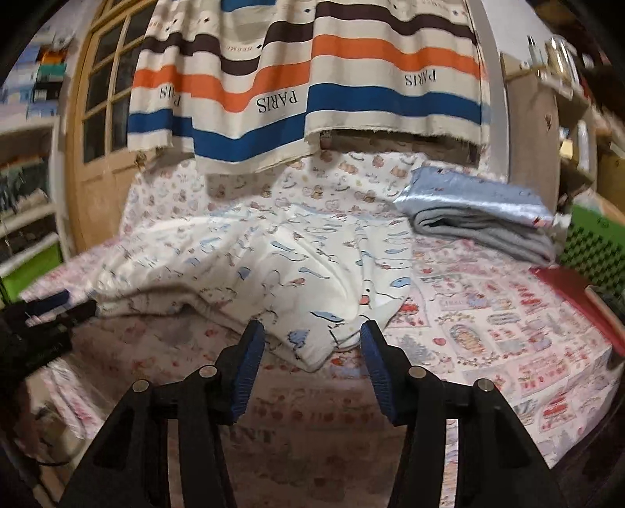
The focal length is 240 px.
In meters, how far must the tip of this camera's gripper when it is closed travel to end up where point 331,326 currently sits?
0.034

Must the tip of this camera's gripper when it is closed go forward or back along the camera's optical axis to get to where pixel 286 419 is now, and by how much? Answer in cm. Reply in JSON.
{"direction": "back", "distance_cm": 2.2}

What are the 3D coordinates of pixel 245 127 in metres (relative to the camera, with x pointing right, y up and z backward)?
(-0.150, 0.304, -0.462)

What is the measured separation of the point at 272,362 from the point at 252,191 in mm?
532

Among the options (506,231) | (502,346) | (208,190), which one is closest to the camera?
(502,346)

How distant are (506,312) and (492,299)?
21mm

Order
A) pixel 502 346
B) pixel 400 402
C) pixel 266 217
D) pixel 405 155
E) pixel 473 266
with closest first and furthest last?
pixel 400 402, pixel 502 346, pixel 473 266, pixel 266 217, pixel 405 155

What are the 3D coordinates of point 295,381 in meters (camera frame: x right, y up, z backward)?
(-0.010, -0.070, -0.130)

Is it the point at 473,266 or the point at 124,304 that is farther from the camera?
the point at 473,266

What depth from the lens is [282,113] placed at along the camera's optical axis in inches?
19.22

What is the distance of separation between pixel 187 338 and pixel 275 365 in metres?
0.074

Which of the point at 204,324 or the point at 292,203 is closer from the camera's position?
the point at 204,324

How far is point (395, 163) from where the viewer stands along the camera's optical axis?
1.772 ft

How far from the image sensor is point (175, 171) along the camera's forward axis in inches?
22.66

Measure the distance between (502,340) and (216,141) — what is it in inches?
23.69

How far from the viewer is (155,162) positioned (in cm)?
60.7

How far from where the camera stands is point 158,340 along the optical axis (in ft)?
0.499

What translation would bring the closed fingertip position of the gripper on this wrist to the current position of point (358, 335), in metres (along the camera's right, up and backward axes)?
(0.029, -0.013, -0.026)

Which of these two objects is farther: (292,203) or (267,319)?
(292,203)

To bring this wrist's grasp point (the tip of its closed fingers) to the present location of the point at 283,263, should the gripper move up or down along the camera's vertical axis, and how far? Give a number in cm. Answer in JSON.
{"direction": "up", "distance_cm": 3.6}

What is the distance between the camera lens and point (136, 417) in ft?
0.152

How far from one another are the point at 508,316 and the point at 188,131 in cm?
80.2

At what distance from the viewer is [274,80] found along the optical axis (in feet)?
1.388

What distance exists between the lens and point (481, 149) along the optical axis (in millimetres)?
511

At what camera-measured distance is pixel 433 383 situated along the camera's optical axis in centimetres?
6.6

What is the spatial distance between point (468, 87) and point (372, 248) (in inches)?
21.10

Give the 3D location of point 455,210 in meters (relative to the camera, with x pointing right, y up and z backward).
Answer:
(0.241, 0.089, -0.347)
